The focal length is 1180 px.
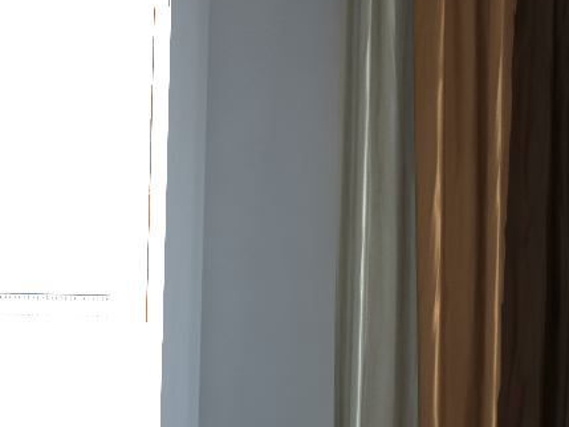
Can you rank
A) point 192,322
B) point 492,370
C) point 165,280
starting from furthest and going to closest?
point 492,370 → point 192,322 → point 165,280

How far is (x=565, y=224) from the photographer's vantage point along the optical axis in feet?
9.81

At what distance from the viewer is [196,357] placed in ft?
9.06

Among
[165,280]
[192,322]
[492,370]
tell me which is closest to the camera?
[165,280]

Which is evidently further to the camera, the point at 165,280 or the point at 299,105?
the point at 299,105

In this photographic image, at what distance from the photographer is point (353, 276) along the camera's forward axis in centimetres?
298

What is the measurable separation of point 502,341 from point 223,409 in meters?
0.73

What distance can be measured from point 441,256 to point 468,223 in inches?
4.6

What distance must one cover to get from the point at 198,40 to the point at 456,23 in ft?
2.83

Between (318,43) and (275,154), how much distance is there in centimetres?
31

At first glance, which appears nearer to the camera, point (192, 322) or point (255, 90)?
point (192, 322)

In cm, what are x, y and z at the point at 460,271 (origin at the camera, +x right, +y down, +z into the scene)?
(45, 15, 297)

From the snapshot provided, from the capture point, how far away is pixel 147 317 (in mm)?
5366

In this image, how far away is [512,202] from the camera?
2982 mm

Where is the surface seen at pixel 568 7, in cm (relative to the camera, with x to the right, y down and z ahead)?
(73, -53, 302)

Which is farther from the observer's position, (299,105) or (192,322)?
(299,105)

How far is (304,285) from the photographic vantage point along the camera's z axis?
3.03m

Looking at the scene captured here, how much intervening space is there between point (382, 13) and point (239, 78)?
402 mm

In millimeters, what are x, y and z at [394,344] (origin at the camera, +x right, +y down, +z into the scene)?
(279, 331, 2957)

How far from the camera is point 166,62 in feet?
17.8

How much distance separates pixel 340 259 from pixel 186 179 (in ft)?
3.27

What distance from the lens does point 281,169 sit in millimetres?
3041

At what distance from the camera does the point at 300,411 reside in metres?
3.02
